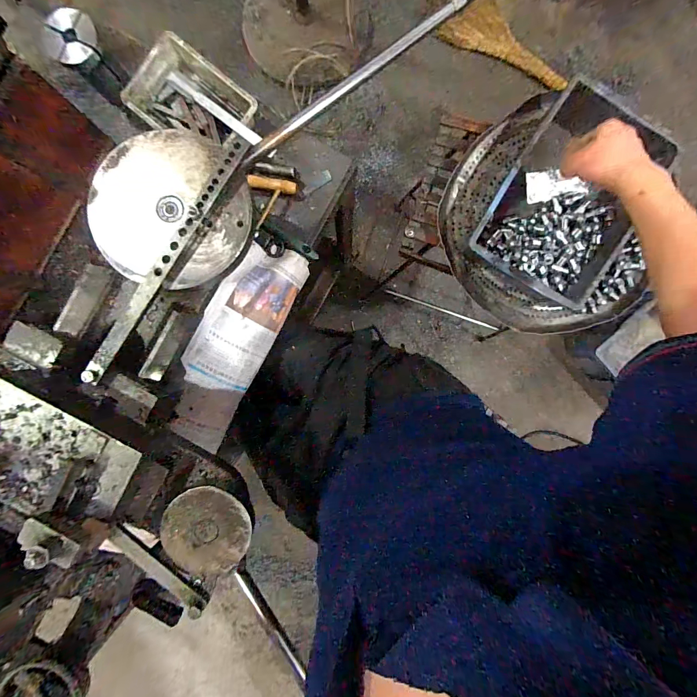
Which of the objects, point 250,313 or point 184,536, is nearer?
point 184,536

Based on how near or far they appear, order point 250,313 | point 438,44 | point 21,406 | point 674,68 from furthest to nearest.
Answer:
point 674,68, point 438,44, point 250,313, point 21,406

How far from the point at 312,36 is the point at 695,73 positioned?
1512mm

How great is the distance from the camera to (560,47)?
53.70 inches

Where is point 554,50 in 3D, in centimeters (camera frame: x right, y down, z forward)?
(83.1, -119.9, 137.1)

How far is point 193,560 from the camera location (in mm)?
390

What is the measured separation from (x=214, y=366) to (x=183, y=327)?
4.10 inches

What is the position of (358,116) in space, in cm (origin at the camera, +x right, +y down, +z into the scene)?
(3.8, -86.2, 126.4)

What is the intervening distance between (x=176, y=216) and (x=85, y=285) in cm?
15.2

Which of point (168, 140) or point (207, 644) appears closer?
point (168, 140)

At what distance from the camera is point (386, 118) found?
4.202 feet

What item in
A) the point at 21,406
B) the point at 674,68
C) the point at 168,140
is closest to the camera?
the point at 21,406

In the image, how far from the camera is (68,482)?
13.28 inches

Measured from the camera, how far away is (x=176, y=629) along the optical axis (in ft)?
4.119

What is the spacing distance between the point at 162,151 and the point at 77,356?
10.91 inches

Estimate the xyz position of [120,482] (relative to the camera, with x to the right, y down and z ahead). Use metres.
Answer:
(-0.237, 0.140, 0.355)

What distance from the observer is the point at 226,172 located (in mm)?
396

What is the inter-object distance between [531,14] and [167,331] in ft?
5.950

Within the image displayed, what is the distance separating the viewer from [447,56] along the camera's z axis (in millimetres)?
1225

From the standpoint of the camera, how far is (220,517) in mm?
384

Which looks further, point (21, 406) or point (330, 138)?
point (330, 138)

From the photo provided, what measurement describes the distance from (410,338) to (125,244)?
3.325ft

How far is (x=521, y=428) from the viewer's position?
4.230 feet
